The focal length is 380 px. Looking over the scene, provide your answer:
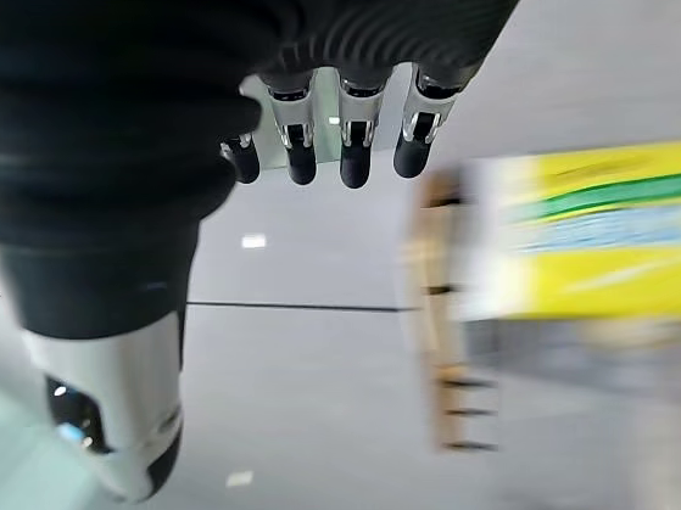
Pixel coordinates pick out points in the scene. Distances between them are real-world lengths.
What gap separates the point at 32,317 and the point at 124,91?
0.04 m

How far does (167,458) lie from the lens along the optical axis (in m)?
0.10

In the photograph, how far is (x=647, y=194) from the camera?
33.9 centimetres

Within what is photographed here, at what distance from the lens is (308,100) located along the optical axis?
145mm

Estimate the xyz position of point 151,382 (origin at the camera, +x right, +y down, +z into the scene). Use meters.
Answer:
(-0.041, 0.028, 0.082)

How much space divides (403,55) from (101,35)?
72mm

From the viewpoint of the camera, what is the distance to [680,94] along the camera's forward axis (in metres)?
0.30

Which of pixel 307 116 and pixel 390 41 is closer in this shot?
pixel 390 41

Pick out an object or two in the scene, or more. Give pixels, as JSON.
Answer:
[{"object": "tube", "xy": [610, 227]}, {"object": "blurred pale-brown stick", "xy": [439, 326]}]

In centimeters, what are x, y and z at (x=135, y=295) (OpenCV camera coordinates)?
(-3.7, 0.7, 6.7)

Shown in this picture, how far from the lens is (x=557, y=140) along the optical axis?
34.2 centimetres

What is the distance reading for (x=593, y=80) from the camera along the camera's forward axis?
31.1cm

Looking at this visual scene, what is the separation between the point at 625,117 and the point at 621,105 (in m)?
0.01

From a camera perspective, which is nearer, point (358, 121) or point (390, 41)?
point (390, 41)

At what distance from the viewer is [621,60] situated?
0.977 ft

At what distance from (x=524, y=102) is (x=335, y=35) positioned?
30.0 centimetres

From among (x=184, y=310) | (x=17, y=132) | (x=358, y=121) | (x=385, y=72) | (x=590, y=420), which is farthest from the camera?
(x=590, y=420)

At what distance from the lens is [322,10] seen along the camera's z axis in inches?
3.04
